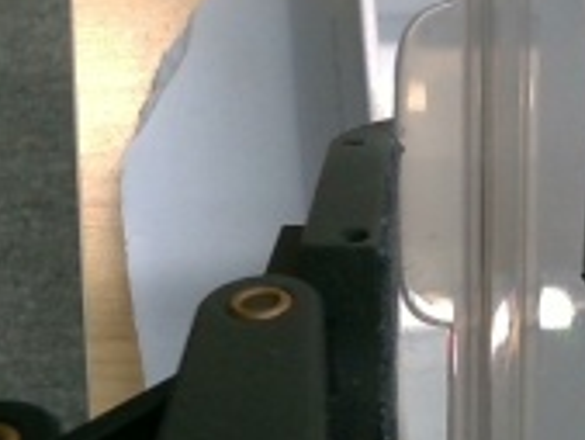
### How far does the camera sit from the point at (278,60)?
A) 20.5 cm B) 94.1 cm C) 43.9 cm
A) 20.5 cm

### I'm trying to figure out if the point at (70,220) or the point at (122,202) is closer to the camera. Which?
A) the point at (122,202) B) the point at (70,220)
A) the point at (122,202)

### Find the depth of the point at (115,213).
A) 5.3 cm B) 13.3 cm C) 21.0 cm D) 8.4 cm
C) 21.0 cm

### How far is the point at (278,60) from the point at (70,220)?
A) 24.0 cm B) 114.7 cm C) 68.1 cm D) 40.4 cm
C) 68.1 cm

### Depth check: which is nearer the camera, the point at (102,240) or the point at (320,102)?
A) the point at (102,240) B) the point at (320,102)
B) the point at (320,102)

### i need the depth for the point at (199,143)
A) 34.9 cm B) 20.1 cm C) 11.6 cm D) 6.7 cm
B) 20.1 cm

